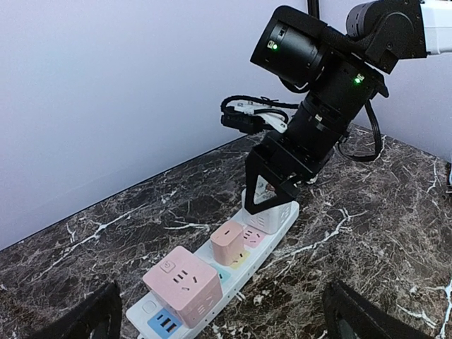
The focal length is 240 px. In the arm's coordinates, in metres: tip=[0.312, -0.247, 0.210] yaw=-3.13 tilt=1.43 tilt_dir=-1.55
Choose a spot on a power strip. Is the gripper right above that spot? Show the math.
Power strip: pixel (234, 275)
Going straight down, the gripper lands: below the picture
Gap right in the picture ~ -0.003 m
Gap up in the picture ~ 0.124 m
Picture right, in the arm's axes = (cos(yaw), sin(yaw)) = (cos(-3.13), sin(-3.13)) = (-1.000, -0.012)
Picture up, in the arm's axes = (-sin(yaw), cos(yaw)) = (0.012, -1.000)
Move = gap right * picture right + gap up * picture up = -0.003 * (-1.000, -0.012) + 0.124 * (0.012, -1.000) = (0.004, -0.124) m
Goal = tip + move = (0.312, -0.247) + (0.004, -0.124) = (0.316, -0.371) m
Length of the move = sqrt(0.004**2 + (-0.124)**2) = 0.124 m
Lined up (within 0.02 m)? 0.124 >= 0.02, so no
